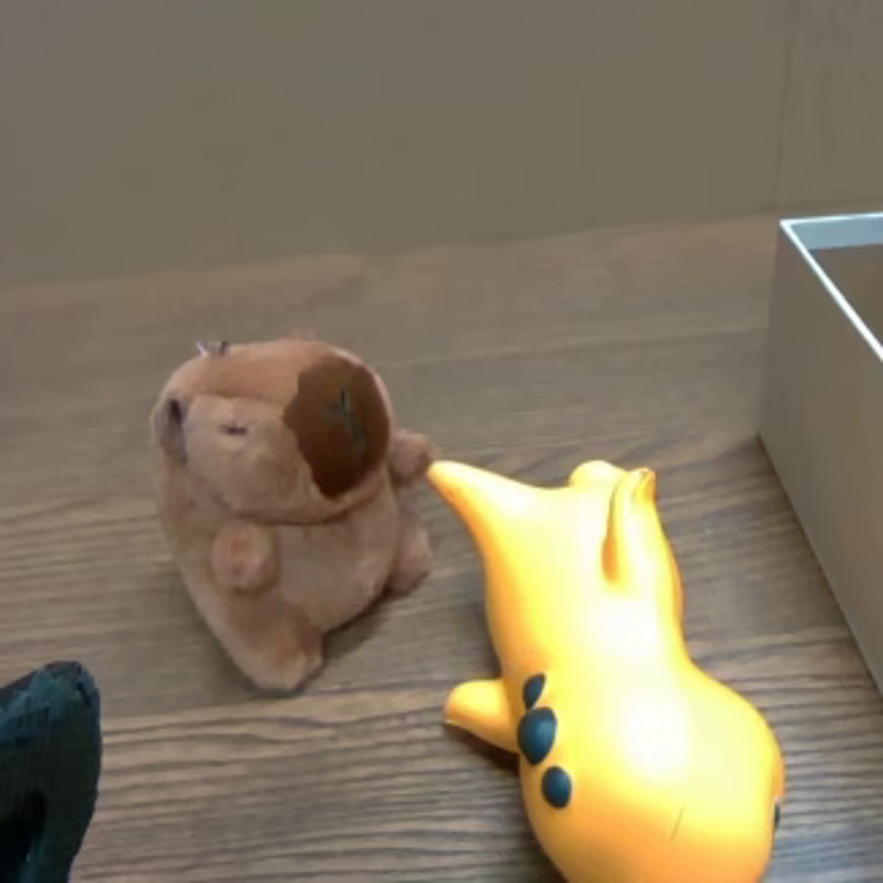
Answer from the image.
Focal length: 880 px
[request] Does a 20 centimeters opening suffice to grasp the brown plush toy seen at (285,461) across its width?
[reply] Yes
